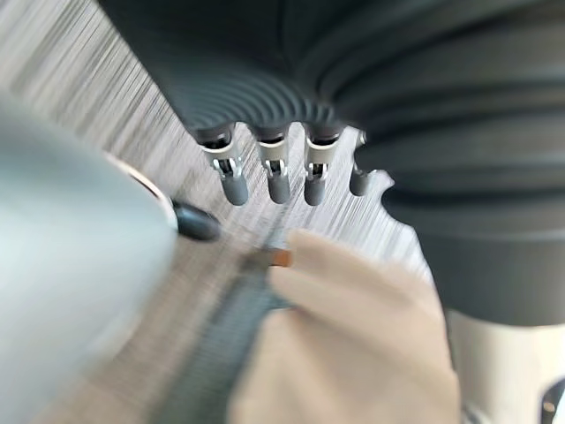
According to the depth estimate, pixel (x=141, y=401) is 21.5 inches from the camera.
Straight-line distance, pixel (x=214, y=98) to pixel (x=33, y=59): 24.2 inches.
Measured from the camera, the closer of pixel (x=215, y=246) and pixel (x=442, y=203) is pixel (x=442, y=203).
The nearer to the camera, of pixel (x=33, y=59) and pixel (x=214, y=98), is pixel (x=214, y=98).
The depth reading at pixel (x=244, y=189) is 6.9 inches.
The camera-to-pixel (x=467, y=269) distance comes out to 2.7 inches.
